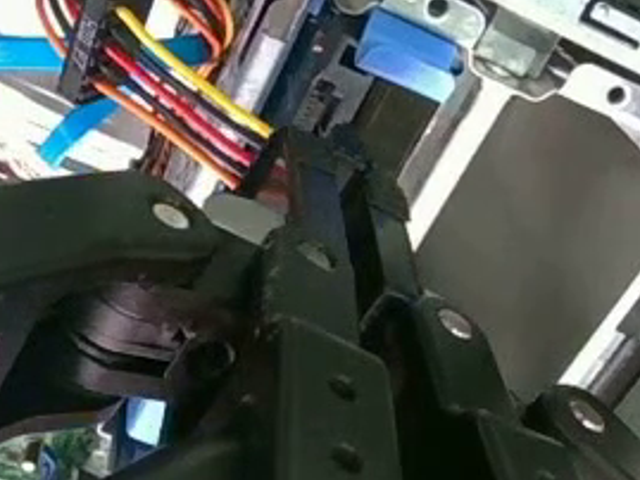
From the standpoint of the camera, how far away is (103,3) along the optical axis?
15.9cm

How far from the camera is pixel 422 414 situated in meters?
0.109

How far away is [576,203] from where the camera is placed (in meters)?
0.240

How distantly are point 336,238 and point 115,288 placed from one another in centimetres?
3.4

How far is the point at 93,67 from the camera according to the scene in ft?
0.544

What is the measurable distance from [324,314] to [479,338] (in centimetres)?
2.6

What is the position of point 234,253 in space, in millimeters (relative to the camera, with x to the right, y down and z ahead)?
(-11, 2, 117)

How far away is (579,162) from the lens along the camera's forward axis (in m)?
0.248

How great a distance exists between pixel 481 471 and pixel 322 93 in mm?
90

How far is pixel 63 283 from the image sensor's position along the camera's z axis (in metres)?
0.093

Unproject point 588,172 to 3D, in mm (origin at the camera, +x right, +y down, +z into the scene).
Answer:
(67, -17, 241)

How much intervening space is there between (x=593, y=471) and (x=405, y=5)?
8.1 cm

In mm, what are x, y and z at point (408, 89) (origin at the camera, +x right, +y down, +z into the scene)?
(15, -27, 168)

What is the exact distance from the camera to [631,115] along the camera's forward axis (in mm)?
170

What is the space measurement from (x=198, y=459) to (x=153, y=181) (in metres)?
0.042

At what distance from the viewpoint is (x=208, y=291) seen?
11.0 cm

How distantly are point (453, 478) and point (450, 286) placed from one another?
20.2 cm

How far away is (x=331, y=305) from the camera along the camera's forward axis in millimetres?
110
